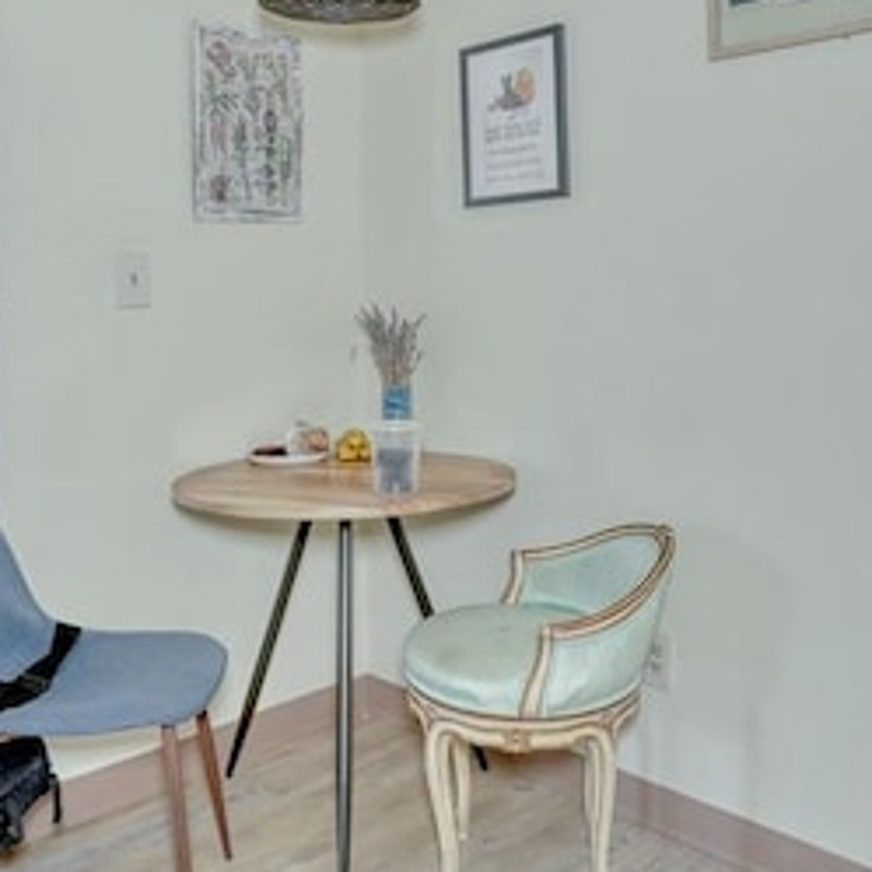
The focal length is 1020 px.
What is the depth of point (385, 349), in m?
2.865
